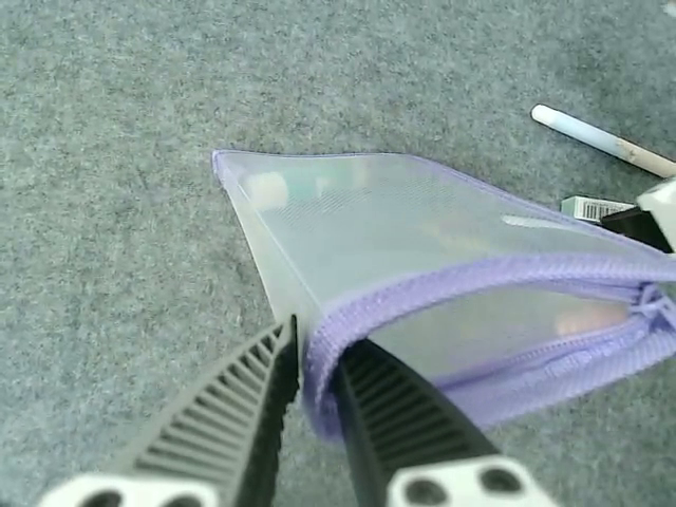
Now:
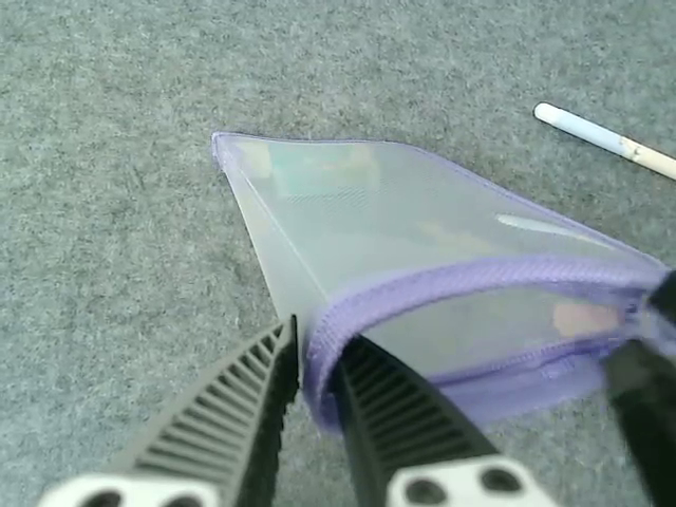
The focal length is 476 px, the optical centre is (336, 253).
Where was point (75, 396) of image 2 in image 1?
[79, 393]
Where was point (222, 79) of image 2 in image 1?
[224, 81]
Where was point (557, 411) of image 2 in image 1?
[553, 408]
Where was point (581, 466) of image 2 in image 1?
[577, 463]
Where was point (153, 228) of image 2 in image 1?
[156, 228]
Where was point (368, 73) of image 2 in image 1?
[367, 75]
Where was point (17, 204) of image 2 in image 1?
[22, 203]
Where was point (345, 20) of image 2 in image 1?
[345, 23]
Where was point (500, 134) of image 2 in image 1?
[497, 135]
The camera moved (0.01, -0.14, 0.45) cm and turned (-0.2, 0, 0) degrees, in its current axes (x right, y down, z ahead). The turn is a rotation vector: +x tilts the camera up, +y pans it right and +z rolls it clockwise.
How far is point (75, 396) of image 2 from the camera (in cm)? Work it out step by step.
Same point in image 1: (79, 393)
Lens distortion: small
Corrected for the turn = (79, 393) rotated by (0.2, 0, 0) degrees = (79, 391)
Shift in y = 391 - 396 = -5 px, too small to triangulate
Depth by eye ≈ 25.8 cm
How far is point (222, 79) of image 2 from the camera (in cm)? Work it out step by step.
Same point in image 1: (224, 81)
Lens distortion: small
Corrected for the turn = (224, 81) rotated by (0.2, 0, 0) degrees = (224, 79)
Shift in x = 224 - 222 = 2 px, too small to triangulate
Depth by eye ≈ 30.8 cm
